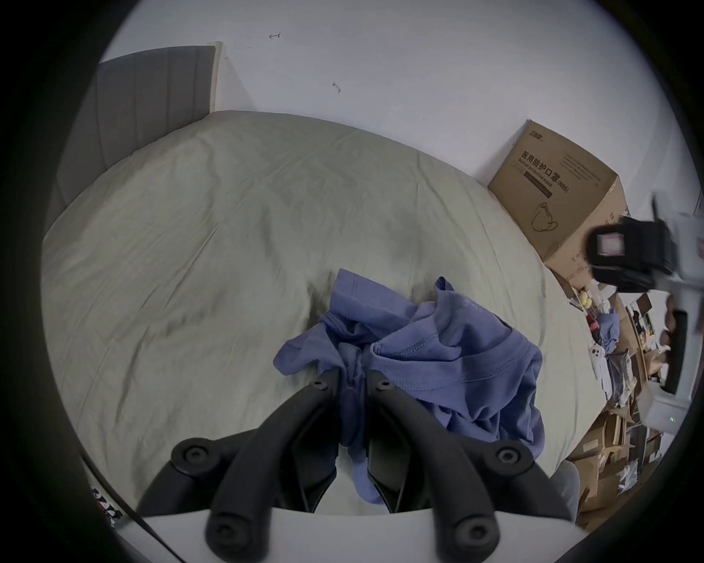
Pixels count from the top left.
Query: depth from camera for point (223, 173)
Use mm. Reply in plain English.
Result: It's about 296 mm away.
Query: I'd like the distance from the camera to point (240, 260). Use mm. Reply in plain English.
Result: 208 mm.
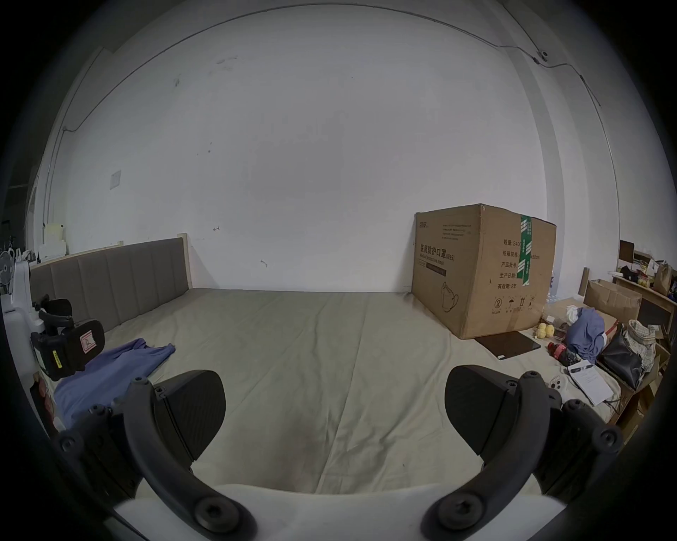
Query: depth from camera for point (173, 218)
Use mm. Reply in plain English.
Result: It's about 1081 mm away.
Query: I'd like the distance from the camera to point (250, 408). Use mm. Reply in plain English.
Result: 341 mm.
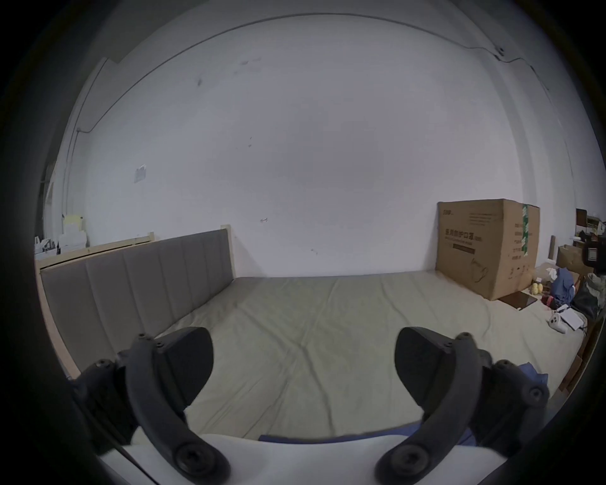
Query: depth from camera for point (164, 184)
Use mm. Reply in plain English.
Result: It's about 1214 mm away.
Query: I'd like the distance from the camera to point (254, 340). Use mm. Reply in plain English.
Result: 532 mm.
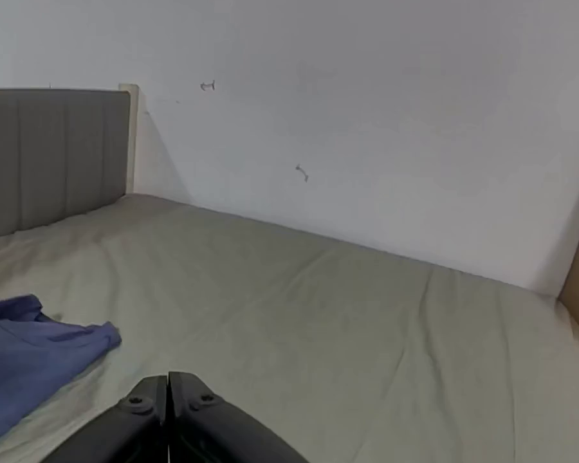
Query: depth from camera for point (163, 123)
Use mm. Reply in plain English.
Result: It's about 1156 mm away.
Query: I'd like the distance from the camera to point (96, 244). Use mm. Reply in plain English.
Result: 785 mm.
